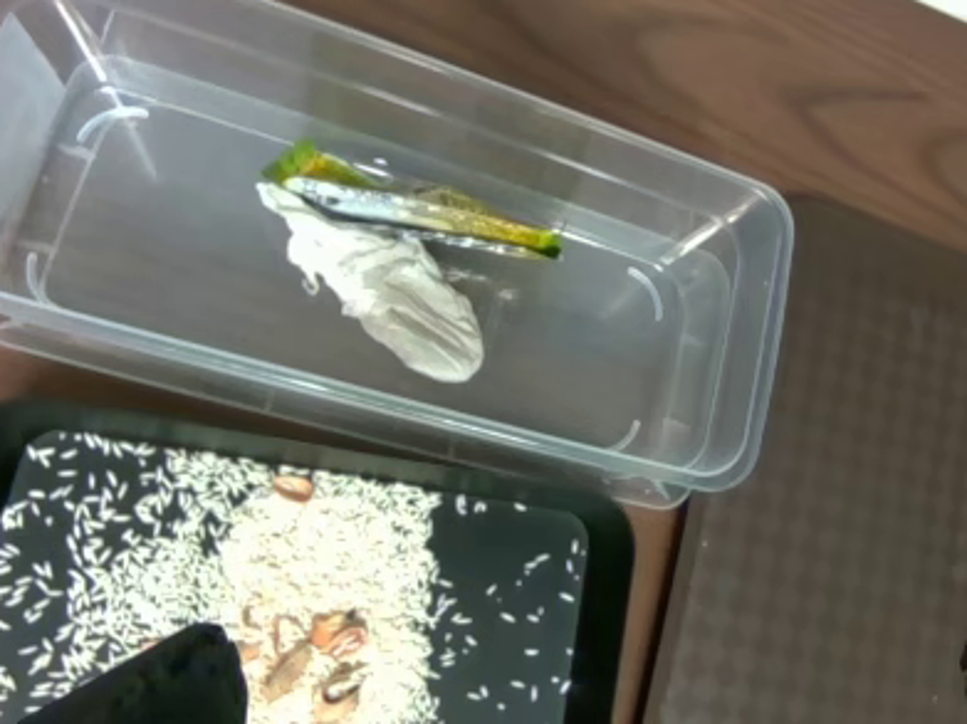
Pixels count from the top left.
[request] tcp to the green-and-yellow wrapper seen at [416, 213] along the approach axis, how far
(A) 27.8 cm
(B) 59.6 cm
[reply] A
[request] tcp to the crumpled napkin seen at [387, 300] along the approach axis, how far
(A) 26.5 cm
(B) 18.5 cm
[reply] A
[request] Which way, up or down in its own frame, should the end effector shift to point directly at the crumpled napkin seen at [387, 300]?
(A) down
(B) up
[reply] A
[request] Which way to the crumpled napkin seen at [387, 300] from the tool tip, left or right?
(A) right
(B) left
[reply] B
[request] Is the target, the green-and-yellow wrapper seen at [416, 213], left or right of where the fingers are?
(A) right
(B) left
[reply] B
